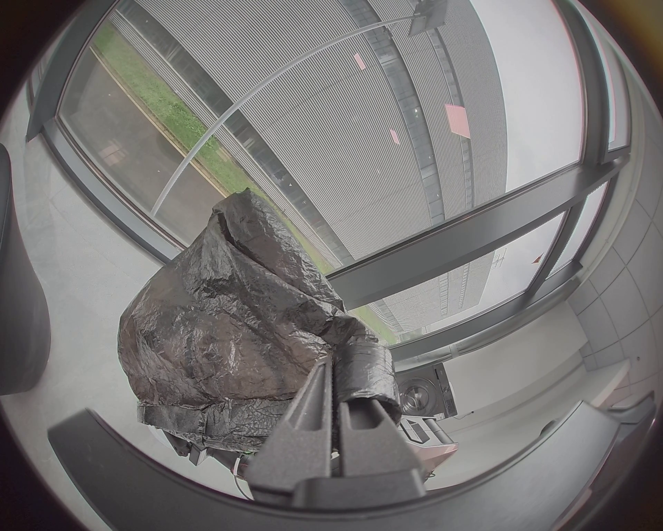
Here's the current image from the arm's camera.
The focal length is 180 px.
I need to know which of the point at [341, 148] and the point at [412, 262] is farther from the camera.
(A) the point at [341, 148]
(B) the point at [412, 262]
B
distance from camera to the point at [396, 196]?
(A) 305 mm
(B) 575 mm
B
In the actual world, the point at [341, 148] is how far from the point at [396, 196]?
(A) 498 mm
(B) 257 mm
B
